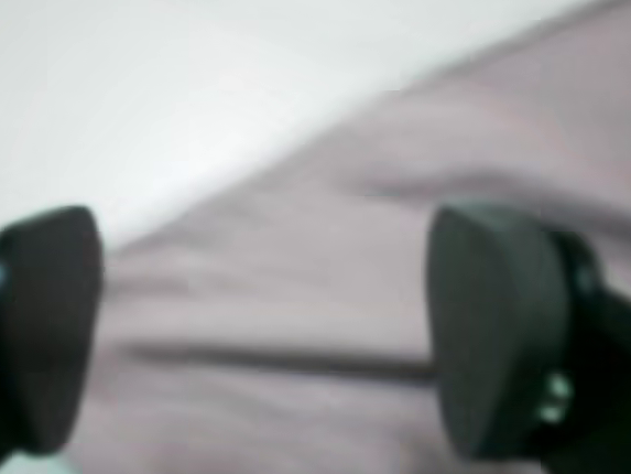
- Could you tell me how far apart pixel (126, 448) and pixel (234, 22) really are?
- It comes to 18.9 cm.
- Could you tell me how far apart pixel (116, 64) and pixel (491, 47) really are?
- It comes to 16.6 cm.
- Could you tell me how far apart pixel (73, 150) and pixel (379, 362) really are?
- It comes to 15.8 cm.
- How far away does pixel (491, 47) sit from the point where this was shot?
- Close to 27.3 cm.
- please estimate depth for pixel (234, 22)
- Around 27.6 cm.
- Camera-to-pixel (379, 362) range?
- About 23.6 cm from the camera.
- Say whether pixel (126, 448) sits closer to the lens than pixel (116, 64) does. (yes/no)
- yes
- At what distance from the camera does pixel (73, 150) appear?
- Pixel (73, 150) sits about 25.6 cm away.
